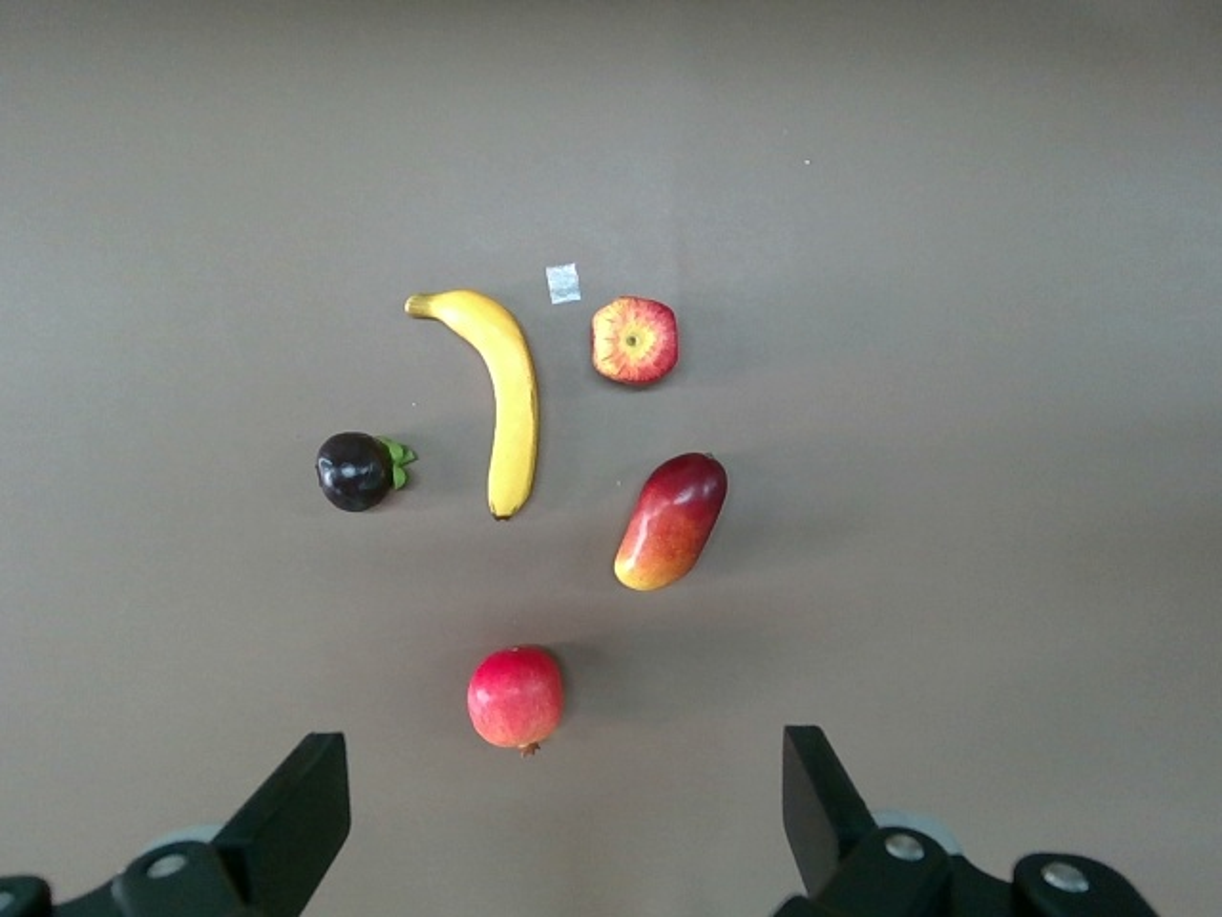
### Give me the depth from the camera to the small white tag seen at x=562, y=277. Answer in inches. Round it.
23 inches

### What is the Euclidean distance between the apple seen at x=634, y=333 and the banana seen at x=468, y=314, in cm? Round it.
13 centimeters

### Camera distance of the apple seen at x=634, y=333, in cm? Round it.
55 centimeters

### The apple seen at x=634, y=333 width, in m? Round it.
0.06 meters

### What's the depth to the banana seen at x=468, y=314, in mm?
571 millimeters

